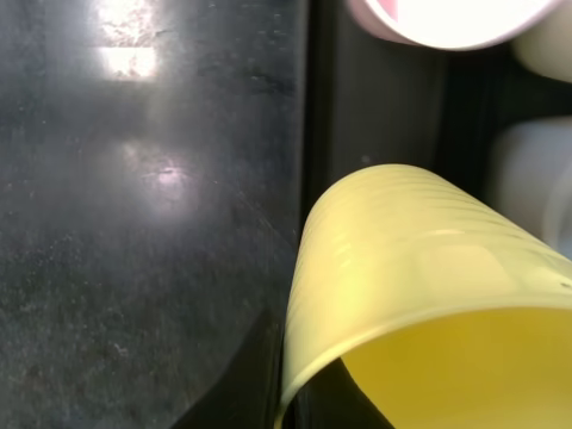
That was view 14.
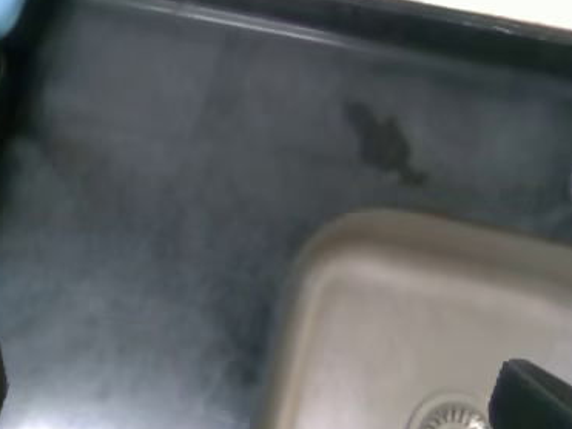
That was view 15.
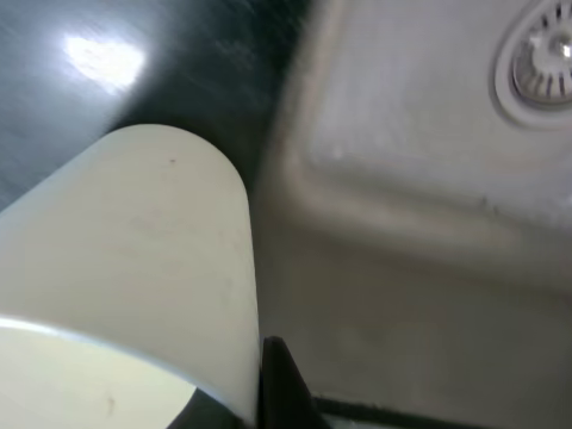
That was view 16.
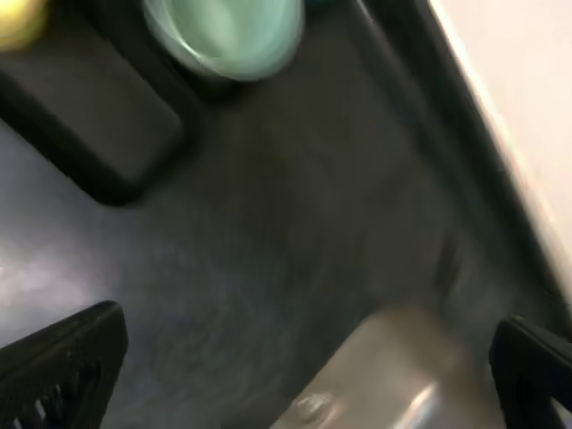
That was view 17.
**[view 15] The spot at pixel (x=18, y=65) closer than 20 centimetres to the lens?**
no

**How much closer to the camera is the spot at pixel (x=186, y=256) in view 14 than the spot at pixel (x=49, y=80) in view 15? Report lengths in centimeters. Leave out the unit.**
16.1

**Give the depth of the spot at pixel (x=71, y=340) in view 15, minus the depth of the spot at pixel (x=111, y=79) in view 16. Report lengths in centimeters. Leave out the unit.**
25.7

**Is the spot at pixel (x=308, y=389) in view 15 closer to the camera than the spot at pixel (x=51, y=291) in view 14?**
no

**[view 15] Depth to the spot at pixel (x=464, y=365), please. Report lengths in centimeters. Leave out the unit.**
38.4

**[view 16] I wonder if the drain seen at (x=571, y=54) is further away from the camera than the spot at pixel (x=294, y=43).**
yes

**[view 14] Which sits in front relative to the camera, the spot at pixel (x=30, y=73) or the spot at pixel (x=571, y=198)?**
spot at pixel (x=571, y=198)

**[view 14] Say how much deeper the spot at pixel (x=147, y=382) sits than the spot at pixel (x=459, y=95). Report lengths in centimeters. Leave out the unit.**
7.0

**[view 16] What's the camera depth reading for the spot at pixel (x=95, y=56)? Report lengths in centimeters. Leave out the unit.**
10.9

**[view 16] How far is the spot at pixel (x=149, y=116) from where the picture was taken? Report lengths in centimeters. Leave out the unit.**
12.1

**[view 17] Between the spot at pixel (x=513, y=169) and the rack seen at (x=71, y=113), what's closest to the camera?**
rack seen at (x=71, y=113)

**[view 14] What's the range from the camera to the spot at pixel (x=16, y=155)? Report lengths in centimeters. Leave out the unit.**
22.5

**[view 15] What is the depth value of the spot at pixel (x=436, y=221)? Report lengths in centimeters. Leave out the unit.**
40.3

